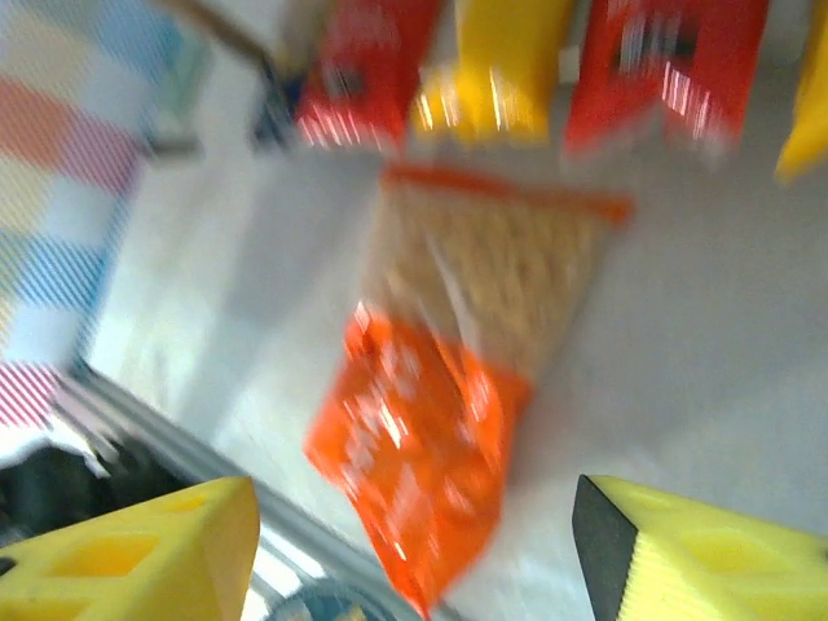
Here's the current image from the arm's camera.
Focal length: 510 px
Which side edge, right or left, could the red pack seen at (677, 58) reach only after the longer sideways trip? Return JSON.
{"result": "left"}
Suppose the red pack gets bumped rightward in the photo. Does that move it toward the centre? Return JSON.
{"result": "no"}
